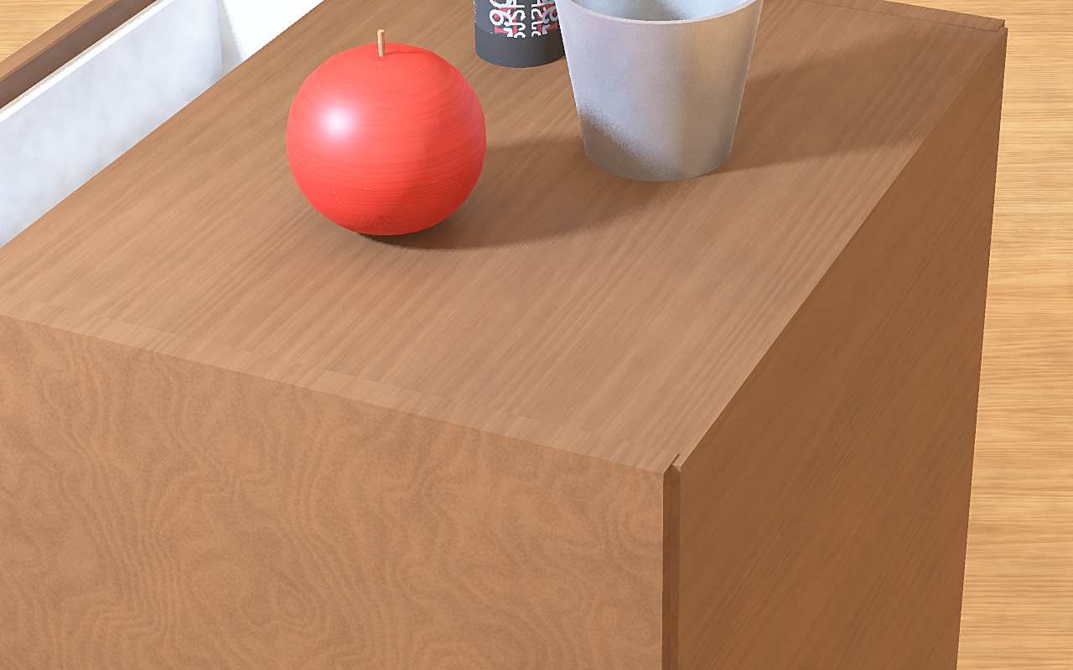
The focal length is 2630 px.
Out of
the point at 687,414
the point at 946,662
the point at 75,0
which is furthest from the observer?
the point at 75,0

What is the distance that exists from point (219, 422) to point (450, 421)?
10.0cm

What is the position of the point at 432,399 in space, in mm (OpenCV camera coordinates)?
(-37, 23, 938)

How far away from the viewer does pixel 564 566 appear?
934mm

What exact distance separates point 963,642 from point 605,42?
26.32 inches

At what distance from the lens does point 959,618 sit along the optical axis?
1375 millimetres

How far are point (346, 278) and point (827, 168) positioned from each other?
21.2 centimetres

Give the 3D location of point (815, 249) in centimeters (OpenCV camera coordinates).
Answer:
(10.9, -3.3, 102.8)

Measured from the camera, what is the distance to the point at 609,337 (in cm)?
97.4

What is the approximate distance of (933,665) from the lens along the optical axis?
1340mm

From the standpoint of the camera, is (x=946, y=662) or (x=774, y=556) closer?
(x=774, y=556)

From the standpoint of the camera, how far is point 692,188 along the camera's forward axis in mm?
1075

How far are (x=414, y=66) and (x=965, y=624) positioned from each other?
727mm

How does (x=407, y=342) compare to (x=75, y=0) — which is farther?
(x=75, y=0)

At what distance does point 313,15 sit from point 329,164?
0.24 metres

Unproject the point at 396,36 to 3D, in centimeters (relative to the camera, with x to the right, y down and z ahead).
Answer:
(-6.5, -13.7, 120.9)

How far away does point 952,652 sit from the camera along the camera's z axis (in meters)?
1.38

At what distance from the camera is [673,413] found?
0.93 metres

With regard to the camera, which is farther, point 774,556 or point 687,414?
point 774,556

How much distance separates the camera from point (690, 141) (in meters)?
1.07

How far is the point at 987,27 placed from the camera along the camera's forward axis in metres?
1.21

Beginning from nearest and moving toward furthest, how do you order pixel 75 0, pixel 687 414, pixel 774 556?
1. pixel 687 414
2. pixel 774 556
3. pixel 75 0

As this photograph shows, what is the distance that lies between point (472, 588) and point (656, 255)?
15.8 cm
